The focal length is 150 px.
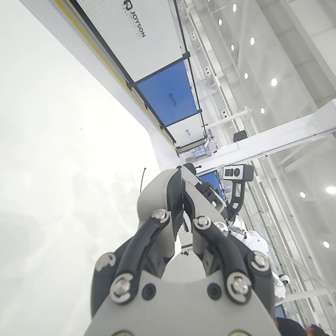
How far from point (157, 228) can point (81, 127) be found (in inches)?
13.33

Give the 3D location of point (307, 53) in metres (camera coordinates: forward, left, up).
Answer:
(2.666, -2.542, 2.074)

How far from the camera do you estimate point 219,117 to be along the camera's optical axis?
4.279m

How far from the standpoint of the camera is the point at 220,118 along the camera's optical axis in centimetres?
427.6

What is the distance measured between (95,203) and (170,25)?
5.808ft

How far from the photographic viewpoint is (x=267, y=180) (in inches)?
167.89

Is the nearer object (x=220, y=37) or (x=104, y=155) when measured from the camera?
(x=104, y=155)

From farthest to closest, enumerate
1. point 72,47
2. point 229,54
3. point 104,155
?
point 229,54 → point 72,47 → point 104,155

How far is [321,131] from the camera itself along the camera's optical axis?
236.4 cm

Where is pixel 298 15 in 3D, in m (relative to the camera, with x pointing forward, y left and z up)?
(2.589, -2.278, 2.656)

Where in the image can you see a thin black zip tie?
[142, 181]

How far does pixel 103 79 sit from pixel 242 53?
4.005 m

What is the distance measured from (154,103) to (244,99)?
335.5 cm

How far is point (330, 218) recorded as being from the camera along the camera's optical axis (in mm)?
2848

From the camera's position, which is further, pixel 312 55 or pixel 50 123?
pixel 312 55

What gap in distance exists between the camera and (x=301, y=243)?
3607mm

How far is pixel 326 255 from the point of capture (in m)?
3.055

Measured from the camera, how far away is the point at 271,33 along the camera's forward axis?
121.48 inches
